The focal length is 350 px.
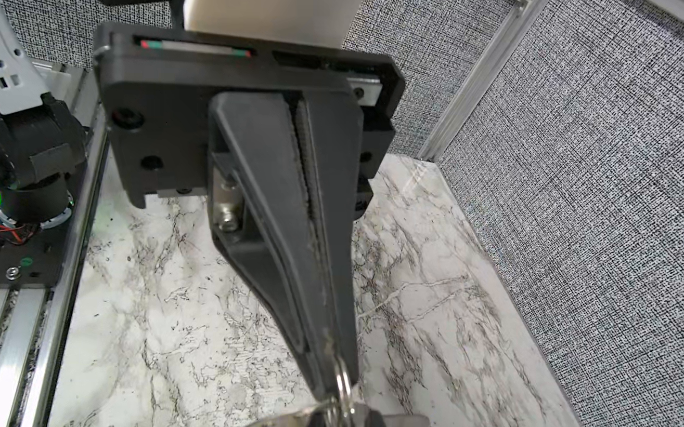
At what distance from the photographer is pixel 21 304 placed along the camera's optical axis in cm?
36.6

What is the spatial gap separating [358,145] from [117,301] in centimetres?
41.2

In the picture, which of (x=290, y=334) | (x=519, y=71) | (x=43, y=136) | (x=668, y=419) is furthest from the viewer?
(x=519, y=71)

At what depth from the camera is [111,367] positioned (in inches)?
14.15

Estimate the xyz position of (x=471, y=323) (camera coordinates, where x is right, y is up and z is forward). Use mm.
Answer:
(228, -182, 600)

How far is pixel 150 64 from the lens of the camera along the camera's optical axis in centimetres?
9.6

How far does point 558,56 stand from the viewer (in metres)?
0.689

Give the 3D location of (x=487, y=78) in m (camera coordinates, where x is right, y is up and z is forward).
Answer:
(0.342, 0.296, 0.833)

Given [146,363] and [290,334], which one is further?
[146,363]

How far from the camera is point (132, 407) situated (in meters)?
0.343

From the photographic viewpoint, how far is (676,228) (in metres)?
0.506

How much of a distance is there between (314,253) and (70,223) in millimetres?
472

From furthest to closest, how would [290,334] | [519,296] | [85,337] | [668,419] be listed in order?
[519,296], [668,419], [85,337], [290,334]

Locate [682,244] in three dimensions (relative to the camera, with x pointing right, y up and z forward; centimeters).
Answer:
(49.7, -4.4, 49.8)

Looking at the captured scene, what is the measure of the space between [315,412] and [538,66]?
2.718 ft

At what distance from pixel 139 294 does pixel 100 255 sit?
0.229 feet

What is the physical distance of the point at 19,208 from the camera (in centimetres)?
38.6

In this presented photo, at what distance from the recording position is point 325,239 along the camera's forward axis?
0.317 ft

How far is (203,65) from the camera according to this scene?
10.1 centimetres

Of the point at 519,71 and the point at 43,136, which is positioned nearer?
the point at 43,136

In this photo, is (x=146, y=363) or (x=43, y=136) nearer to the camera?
(x=43, y=136)

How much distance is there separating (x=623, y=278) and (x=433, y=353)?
34.0 centimetres

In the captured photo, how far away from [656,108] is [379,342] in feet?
1.793
